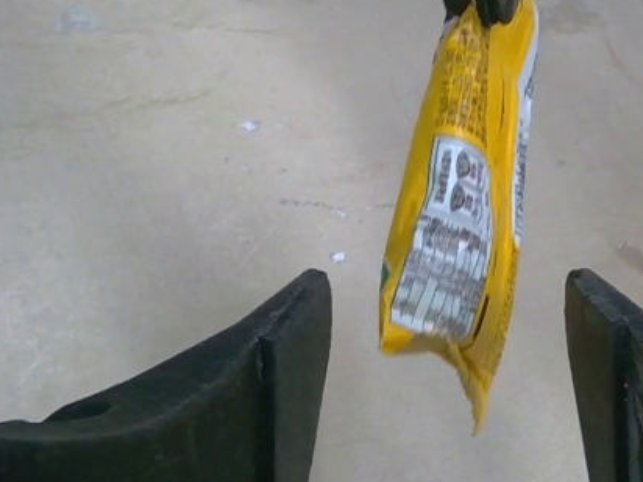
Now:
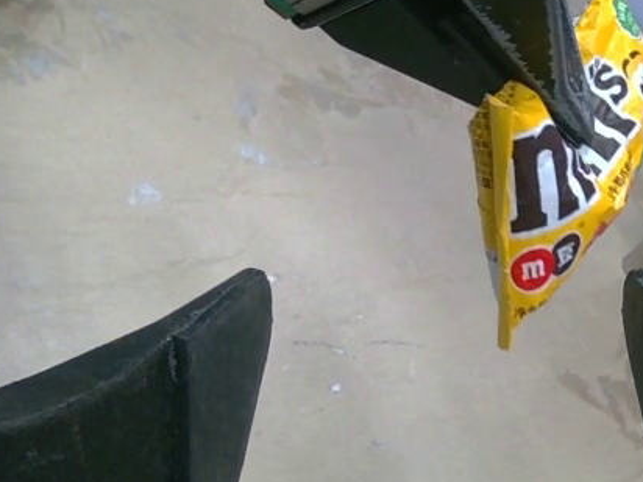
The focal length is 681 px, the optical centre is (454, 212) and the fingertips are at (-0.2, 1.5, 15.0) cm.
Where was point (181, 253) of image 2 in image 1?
[127, 91]
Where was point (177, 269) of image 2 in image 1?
[121, 109]
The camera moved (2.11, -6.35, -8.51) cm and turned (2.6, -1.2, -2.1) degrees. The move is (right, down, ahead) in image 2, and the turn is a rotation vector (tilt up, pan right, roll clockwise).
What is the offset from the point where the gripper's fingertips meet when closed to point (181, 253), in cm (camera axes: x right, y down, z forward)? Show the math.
Same point in image 1: (127, 91)
Lens distortion: small
With the camera's turn undone = (127, 91) rotated by (-2.6, 1.2, 2.1) degrees = (151, 112)
Shift in y = 112 - 253 = -141 px
Pixels from centre = 112 - 212 = -100 px
Depth = (focal length * move down - pixels from centre * move ahead) / shift = (681 * (-6.35) - (-100) * (-8.51)) / (-141) = (-4324.35 - 851) / (-141) = -5175.35 / (-141) = 36.7 cm
Right of the camera = (x - centre x) * depth / focal length = (181 - 454) * 36.7 / 681 = -14.7 cm
Down from the camera = (y - centre y) * depth / focal length = (253 - 212) * 36.7 / 681 = 2.2 cm
Offset = (right, down, depth) - fingertips = (-14.7, 2.2, 36.7) - (-0.2, 1.5, 15.0) = (-14.5, 0.7, 21.7) cm
Between the fingers? no
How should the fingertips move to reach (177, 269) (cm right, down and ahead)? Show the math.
Same point in image 1: (121, 109)
Lens distortion: small
With the camera's turn undone = (121, 109) rotated by (-2.6, 1.2, 2.1) degrees = (144, 130)
Shift in y = 130 - 269 = -139 px
Pixels from centre = 130 - 212 = -82 px
Depth = (focal length * move down - pixels from centre * move ahead) / shift = (681 * (-6.35) - (-82) * (-8.51)) / (-139) = (-4324.35 - 697.82) / (-139) = -5022.17 / (-139) = 36.1 cm
Right of the camera = (x - centre x) * depth / focal length = (177 - 454) * 36.1 / 681 = -14.7 cm
Down from the camera = (y - centre y) * depth / focal length = (269 - 212) * 36.1 / 681 = 3.0 cm
Offset = (right, down, depth) - fingertips = (-14.7, 3.0, 36.1) - (-0.2, 1.5, 15.0) = (-14.5, 1.5, 21.1) cm
Between the fingers? no
